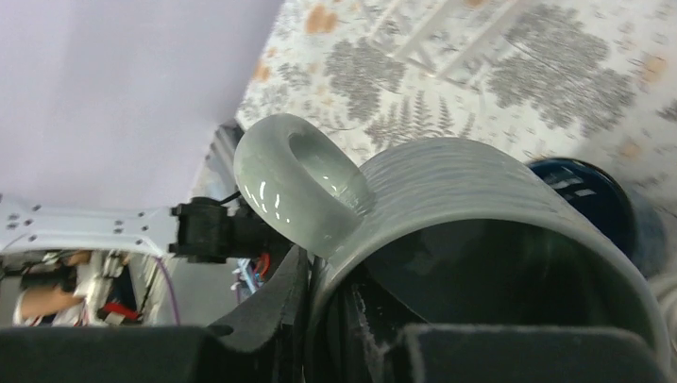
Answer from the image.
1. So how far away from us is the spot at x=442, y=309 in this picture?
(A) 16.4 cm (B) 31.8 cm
A
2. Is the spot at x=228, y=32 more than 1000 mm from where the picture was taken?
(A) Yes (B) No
B
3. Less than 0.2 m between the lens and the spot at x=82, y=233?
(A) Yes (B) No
B
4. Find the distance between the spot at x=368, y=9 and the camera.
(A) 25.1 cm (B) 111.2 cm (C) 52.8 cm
C
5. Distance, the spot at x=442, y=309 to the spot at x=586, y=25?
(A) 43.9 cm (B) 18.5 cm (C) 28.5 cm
C
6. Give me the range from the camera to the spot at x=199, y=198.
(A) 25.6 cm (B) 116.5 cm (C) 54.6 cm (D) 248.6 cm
C
